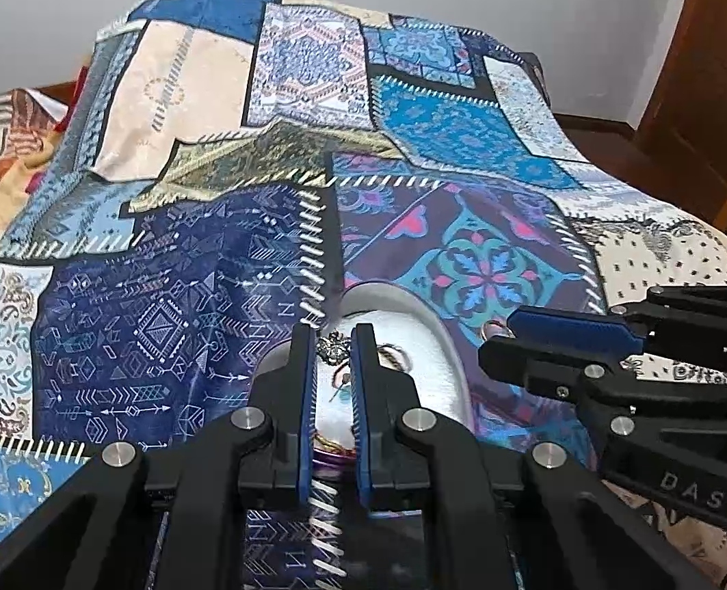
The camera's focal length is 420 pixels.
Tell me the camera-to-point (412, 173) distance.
31.3 cm

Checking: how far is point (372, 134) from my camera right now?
41.8 cm

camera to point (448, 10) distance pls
121.8 cm

